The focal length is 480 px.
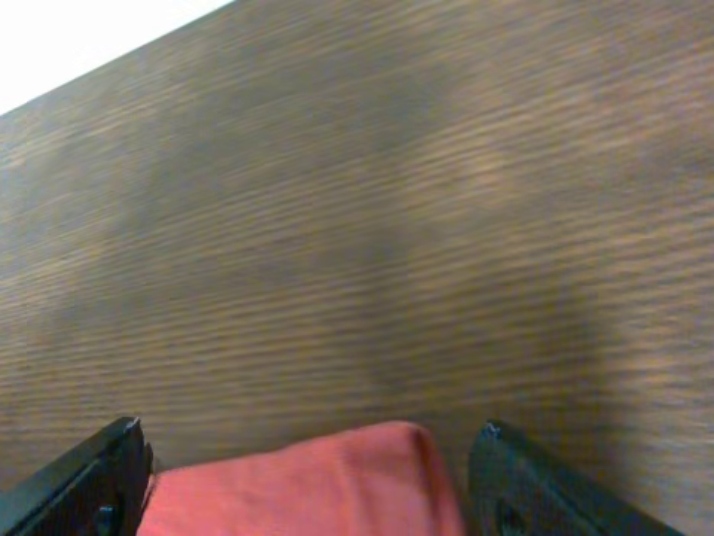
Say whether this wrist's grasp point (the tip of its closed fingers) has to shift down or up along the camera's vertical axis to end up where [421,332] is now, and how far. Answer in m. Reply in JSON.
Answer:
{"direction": "up", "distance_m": 0.019}

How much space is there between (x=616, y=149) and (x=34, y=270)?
19.0 centimetres

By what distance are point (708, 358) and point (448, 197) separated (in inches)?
2.37

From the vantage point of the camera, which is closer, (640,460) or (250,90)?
(640,460)

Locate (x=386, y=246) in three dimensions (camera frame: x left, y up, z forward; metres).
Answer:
(-0.007, 0.005, 0.123)

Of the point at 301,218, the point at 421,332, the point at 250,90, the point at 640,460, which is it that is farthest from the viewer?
the point at 250,90

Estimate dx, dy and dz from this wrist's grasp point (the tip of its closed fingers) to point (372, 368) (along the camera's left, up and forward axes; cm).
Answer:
(-1.3, 1.1, 2.2)

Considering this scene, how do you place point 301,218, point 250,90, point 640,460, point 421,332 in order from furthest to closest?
point 250,90 → point 301,218 → point 421,332 → point 640,460

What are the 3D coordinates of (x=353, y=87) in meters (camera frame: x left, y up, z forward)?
(0.001, 0.053, 0.141)

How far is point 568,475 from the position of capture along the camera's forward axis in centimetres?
7.2

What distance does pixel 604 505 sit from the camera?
0.065m

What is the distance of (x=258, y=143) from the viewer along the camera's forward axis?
14.7 cm

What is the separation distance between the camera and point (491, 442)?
0.089m

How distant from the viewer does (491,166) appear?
120 mm

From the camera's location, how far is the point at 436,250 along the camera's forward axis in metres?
0.119

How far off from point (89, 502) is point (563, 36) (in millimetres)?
139

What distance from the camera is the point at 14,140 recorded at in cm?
20.0

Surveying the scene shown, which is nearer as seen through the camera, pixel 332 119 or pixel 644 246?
pixel 644 246

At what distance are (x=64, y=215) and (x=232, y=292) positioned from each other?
8.8 cm

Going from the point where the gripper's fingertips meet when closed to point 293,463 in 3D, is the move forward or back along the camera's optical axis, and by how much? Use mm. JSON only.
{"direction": "forward", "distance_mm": 22}

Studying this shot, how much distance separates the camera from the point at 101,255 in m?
0.159

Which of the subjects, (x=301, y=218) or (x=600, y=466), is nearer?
(x=600, y=466)

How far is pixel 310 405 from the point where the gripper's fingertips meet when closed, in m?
0.024

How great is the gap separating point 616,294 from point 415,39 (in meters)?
0.086

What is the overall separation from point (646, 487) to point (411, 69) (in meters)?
0.111

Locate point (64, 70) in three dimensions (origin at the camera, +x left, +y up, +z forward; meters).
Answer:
(0.126, 0.085, 0.195)

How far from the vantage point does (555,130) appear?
0.117m
